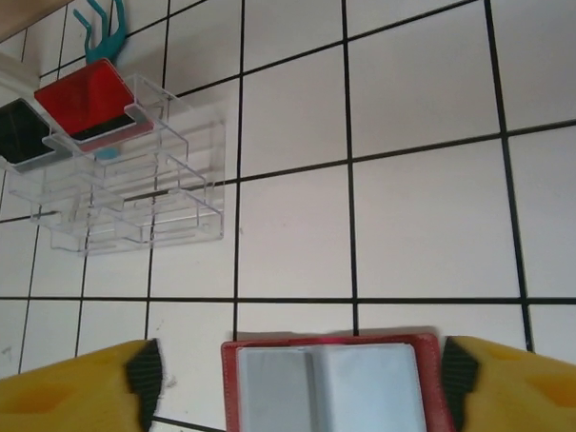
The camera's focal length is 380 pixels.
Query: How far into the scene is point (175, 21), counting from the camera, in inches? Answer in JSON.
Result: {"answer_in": 15.8}
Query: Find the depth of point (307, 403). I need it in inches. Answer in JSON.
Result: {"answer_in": 9.9}
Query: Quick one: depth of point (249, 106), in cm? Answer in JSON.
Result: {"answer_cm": 33.1}
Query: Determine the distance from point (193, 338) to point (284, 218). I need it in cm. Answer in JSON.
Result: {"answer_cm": 12.8}
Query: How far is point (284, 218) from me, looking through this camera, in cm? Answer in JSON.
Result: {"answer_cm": 29.4}
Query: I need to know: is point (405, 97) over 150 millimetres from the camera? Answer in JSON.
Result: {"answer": true}
